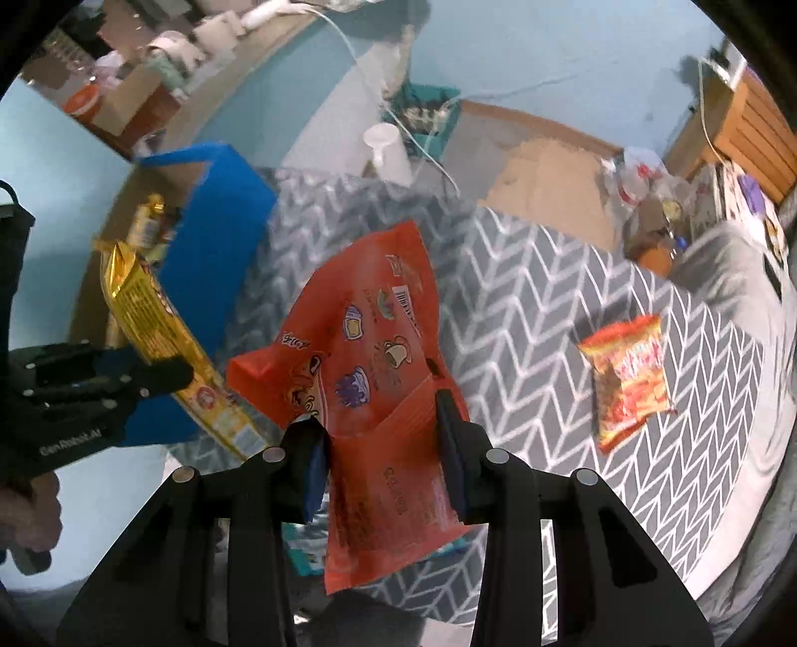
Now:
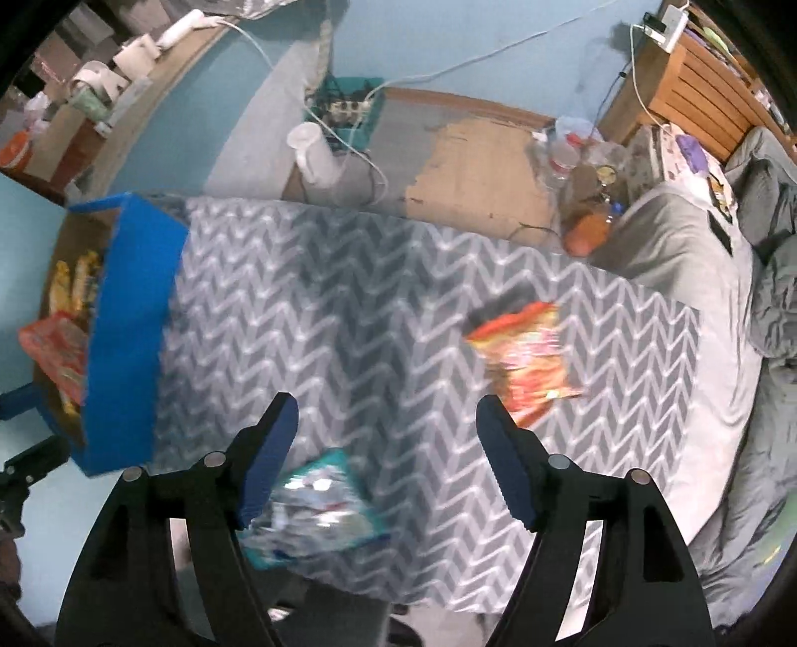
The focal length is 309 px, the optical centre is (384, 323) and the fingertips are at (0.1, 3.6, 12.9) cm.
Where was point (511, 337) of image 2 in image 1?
[625, 345]
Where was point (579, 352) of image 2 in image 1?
[669, 371]
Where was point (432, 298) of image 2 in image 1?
[545, 300]
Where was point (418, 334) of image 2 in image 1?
[530, 335]
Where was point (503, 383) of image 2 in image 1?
[610, 393]
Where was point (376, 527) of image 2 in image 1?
[454, 538]
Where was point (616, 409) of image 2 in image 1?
[692, 433]
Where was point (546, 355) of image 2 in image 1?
[652, 367]
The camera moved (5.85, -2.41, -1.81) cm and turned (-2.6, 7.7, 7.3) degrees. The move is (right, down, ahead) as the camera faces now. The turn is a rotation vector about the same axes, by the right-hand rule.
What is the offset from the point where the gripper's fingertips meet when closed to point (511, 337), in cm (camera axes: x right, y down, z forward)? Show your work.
In image 1: (625, 345)
Lens distortion: too large to triangulate
Depth ≈ 22.0 cm
Right of the camera ≈ 9.6 cm
Down from the camera ≈ 1.1 cm
Offset = (right, down, depth) − fingertips = (9.6, 1.1, 22.0) − (0.1, 3.6, 12.9) = (9.5, -2.5, 9.1) cm
Between the fingers? no
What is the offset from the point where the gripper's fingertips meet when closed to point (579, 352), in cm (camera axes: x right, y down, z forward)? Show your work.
In image 1: (669, 371)
Lens distortion: noticeable, but triangulation still works here
Without the rotation = (669, 371) rotated by (2.6, -7.7, -7.3) degrees = (602, 322)
Disparity in y = 322 − 352 = -30 px
Pixels from centre = 322 − 323 = -1 px
Depth = (focal length × move down − pixels from centre × move ahead) ÷ disparity = (309 × (-2.41) − (-1) × (-1.81)) ÷ (-30) = (-744.69 − 1.81) ÷ (-30) = -746.5 ÷ (-30) = 24.9 cm
Right of the camera ≈ 18.4 cm
Down from the camera ≈ 2.8 cm
Offset = (right, down, depth) − fingertips = (18.4, 2.8, 24.9) − (0.1, 3.6, 12.9) = (18.3, -0.8, 12.0) cm
Between the fingers? no
